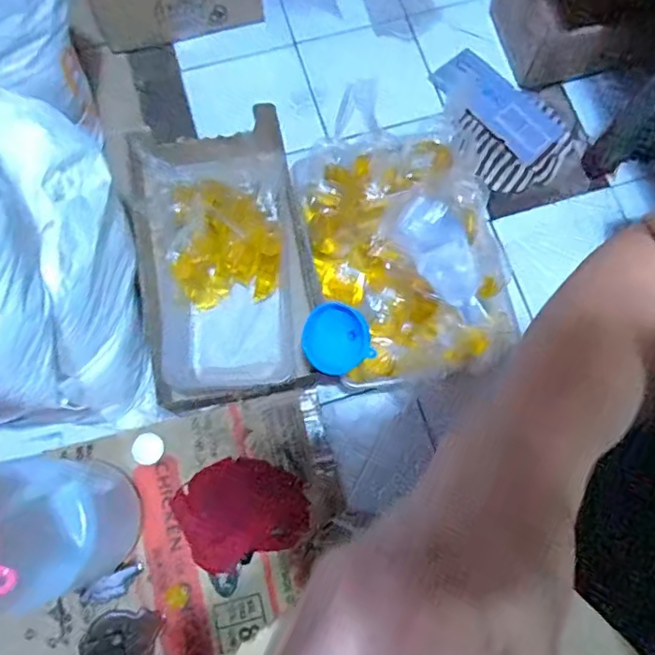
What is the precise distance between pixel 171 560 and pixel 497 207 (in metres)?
0.691

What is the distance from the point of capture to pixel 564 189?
876mm

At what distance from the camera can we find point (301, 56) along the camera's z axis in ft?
3.073

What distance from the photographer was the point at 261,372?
784mm

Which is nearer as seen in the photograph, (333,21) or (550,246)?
(550,246)

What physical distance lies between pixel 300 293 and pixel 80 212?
301 millimetres

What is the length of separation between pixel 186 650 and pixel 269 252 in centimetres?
51.7

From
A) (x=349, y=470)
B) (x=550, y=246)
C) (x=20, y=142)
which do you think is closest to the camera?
(x=20, y=142)

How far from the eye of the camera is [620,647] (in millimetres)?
304

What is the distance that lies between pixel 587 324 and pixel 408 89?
2.475ft

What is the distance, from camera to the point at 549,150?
889mm

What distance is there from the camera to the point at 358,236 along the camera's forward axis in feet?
2.577

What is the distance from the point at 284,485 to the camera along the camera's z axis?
0.754 m

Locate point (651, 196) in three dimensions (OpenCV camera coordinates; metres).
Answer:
(0.510, -0.207, 0.877)

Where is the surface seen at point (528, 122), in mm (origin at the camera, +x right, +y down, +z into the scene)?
(323, -331, 897)

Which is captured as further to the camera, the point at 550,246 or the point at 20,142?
the point at 550,246

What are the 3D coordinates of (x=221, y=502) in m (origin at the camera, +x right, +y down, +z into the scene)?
(-0.141, 0.231, 0.738)

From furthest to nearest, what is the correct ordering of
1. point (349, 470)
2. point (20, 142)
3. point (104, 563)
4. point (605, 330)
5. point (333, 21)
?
point (333, 21) → point (349, 470) → point (104, 563) → point (20, 142) → point (605, 330)

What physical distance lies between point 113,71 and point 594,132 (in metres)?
0.791

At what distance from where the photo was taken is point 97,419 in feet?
2.472

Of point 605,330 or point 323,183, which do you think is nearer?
point 605,330

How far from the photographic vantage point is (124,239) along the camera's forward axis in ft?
2.322

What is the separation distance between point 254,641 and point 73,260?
43.1cm
